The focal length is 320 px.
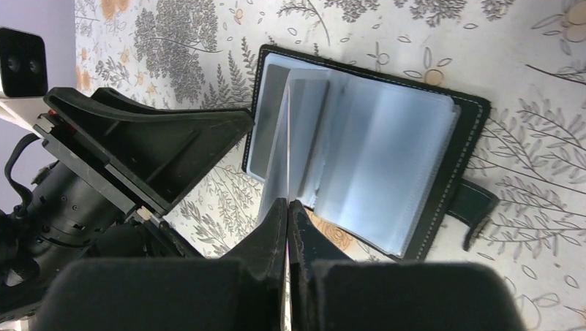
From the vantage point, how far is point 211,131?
21.2 cm

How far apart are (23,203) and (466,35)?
0.968 ft

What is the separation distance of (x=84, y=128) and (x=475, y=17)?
0.22 m

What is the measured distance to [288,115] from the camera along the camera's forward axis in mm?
179

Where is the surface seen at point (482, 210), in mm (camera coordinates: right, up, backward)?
(97, -23, -162)

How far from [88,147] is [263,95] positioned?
4.79 inches

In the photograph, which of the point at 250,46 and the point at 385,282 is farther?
the point at 250,46

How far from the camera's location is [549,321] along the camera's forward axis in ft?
0.50

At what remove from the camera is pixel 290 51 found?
0.732ft

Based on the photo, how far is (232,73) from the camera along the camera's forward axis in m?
0.27

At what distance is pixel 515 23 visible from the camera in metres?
0.14

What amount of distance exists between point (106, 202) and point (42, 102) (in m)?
0.08

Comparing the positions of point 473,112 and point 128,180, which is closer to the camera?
point 473,112

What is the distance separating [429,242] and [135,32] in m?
0.37

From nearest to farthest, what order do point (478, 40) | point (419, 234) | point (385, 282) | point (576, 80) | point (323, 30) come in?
1. point (385, 282)
2. point (576, 80)
3. point (478, 40)
4. point (419, 234)
5. point (323, 30)

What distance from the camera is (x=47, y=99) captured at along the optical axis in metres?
0.18

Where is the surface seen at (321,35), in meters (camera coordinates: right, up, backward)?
(0.019, 0.086, -0.209)

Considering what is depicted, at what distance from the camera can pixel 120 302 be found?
1.21 inches

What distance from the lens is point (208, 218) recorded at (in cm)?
32.1

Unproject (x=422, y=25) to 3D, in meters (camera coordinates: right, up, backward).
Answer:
(0.069, 0.075, -0.170)

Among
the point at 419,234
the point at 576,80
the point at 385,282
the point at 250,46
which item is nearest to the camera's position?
the point at 385,282

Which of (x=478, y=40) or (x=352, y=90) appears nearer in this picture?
(x=478, y=40)

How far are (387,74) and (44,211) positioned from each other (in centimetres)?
24.0
